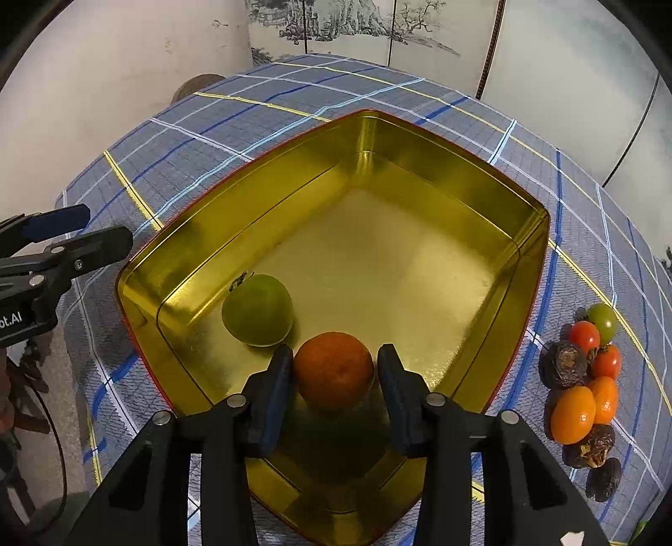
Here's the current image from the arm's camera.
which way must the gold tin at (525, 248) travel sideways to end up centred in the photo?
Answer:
left
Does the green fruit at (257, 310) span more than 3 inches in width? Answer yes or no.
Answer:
no
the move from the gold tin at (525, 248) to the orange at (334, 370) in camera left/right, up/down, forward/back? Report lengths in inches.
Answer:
5.8 inches left, 2.5 inches down, 2.3 inches back
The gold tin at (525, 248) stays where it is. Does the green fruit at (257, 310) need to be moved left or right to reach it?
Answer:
right
